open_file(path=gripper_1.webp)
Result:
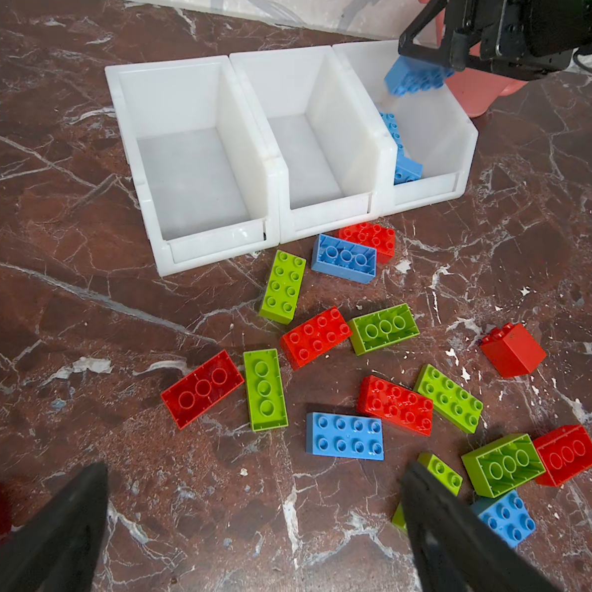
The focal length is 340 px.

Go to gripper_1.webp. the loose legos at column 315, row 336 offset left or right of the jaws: right by 62 mm
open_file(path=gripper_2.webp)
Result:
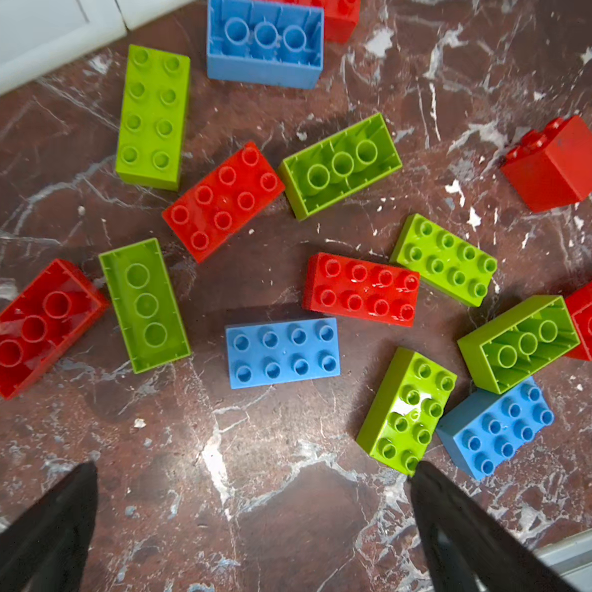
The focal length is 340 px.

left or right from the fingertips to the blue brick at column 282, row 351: right
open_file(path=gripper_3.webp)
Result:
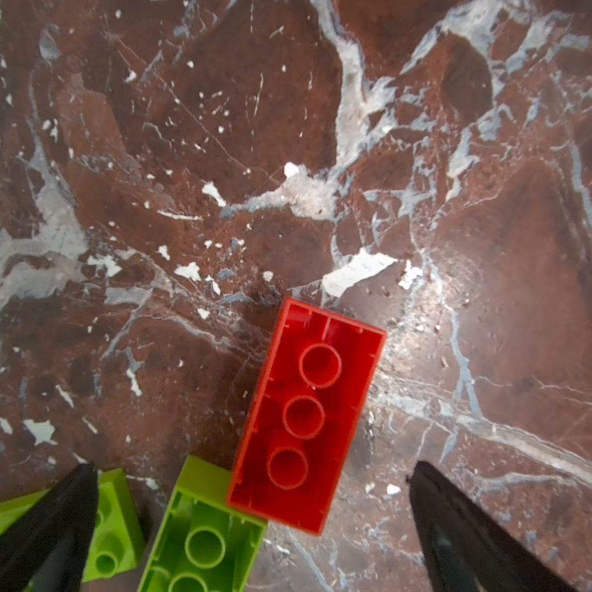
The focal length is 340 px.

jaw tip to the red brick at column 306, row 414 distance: 26 mm
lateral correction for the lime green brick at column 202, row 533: left
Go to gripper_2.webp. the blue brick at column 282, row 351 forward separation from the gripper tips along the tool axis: 93 mm
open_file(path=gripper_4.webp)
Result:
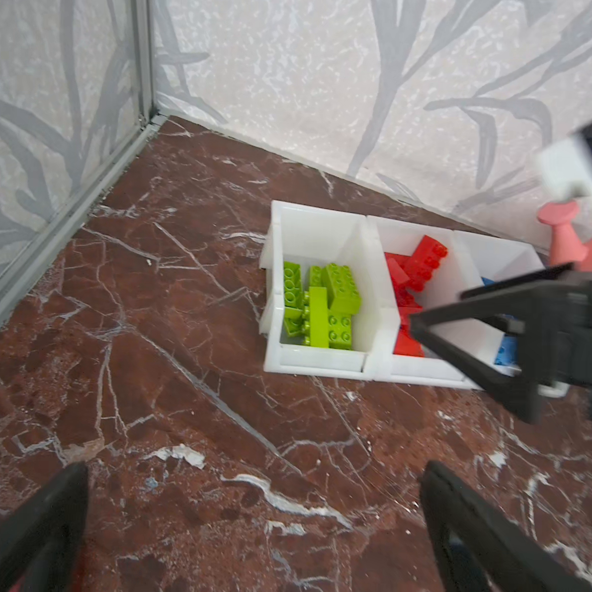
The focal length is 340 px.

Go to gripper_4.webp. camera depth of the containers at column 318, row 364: 345 mm
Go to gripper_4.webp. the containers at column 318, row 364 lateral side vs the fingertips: right
